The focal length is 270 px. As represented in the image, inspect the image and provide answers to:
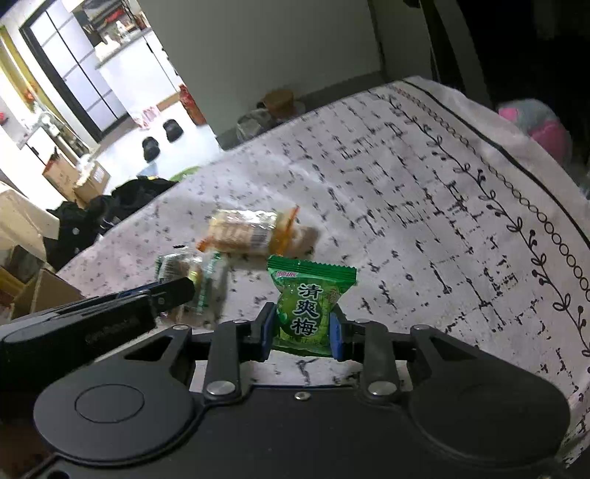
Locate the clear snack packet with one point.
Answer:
(205, 280)

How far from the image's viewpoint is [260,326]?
101 mm

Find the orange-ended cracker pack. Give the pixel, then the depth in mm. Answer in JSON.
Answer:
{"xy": [250, 232], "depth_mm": 239}

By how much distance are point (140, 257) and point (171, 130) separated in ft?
4.985

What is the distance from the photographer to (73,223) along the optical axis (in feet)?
3.447

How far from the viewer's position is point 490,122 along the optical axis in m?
0.223

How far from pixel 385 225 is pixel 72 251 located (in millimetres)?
1522

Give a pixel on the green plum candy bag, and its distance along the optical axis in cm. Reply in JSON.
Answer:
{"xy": [308, 299], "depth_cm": 13.4}

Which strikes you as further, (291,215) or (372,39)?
(372,39)

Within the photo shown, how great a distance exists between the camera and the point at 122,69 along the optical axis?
5.140 ft

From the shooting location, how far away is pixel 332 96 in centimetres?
119.6

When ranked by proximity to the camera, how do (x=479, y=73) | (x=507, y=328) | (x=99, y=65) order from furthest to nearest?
(x=99, y=65) → (x=479, y=73) → (x=507, y=328)

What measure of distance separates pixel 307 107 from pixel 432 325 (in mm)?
1241

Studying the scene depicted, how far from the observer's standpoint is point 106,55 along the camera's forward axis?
141.7 centimetres

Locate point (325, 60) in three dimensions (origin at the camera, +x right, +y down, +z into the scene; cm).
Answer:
(10.3, -85.3, 108.7)

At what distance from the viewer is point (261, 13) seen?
834 mm

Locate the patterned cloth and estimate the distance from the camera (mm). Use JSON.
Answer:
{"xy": [442, 221], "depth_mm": 210}

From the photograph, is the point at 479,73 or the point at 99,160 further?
the point at 99,160

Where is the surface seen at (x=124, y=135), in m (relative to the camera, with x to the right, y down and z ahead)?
(-1.702, -1.024, 2.087)

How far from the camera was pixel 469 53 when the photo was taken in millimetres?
198

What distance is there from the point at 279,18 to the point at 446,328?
1.249m
